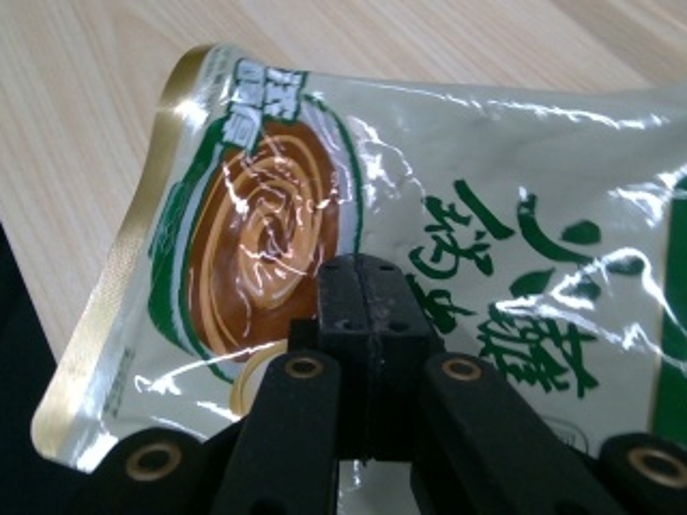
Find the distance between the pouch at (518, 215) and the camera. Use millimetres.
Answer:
Roughly 99 mm.
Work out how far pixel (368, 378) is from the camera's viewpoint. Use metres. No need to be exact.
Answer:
0.07 m, roughly.
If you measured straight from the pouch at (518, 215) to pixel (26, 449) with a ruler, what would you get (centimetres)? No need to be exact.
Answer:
About 19 cm.
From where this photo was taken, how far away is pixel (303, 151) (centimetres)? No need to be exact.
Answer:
It's about 11 cm away.
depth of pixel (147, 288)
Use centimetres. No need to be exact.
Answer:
Maybe 11 cm.
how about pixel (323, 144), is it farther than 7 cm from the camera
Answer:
yes
